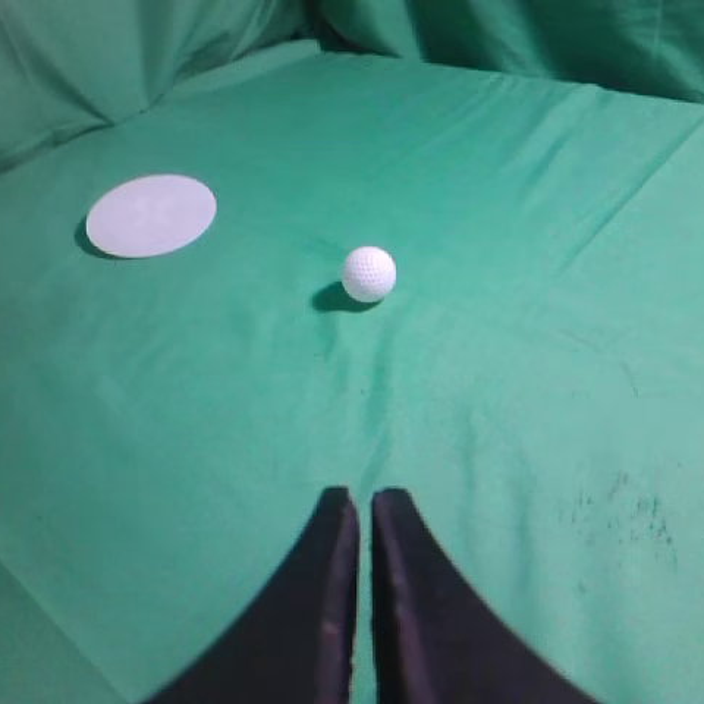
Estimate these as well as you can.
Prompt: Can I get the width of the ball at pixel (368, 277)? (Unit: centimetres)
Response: approx. 3.8 centimetres

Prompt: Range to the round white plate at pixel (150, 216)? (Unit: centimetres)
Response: approx. 67.8 centimetres

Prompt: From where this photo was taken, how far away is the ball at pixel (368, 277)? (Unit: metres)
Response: approx. 0.514 metres

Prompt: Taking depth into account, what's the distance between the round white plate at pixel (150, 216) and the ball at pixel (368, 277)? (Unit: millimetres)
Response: approx. 271 millimetres

